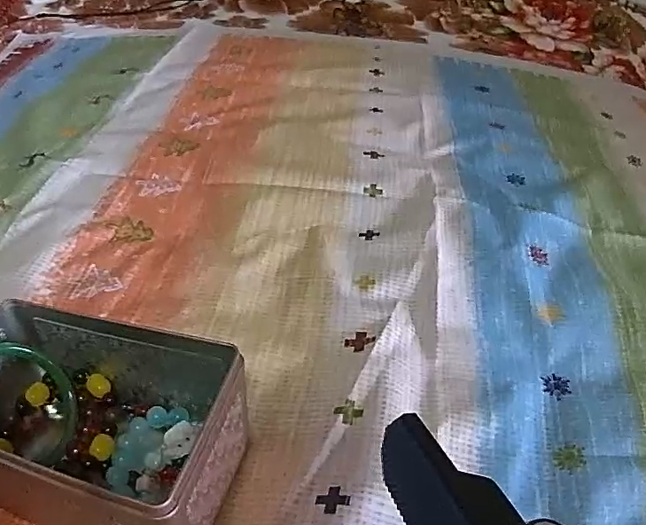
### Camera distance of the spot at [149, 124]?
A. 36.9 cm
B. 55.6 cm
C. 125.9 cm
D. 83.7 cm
B

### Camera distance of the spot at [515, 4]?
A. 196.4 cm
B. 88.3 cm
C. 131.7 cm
B

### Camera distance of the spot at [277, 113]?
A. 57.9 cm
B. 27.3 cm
A

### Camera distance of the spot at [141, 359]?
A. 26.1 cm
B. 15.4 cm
A

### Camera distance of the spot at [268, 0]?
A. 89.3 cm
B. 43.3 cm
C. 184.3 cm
A

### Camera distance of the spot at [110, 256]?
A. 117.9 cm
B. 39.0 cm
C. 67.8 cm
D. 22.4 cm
B

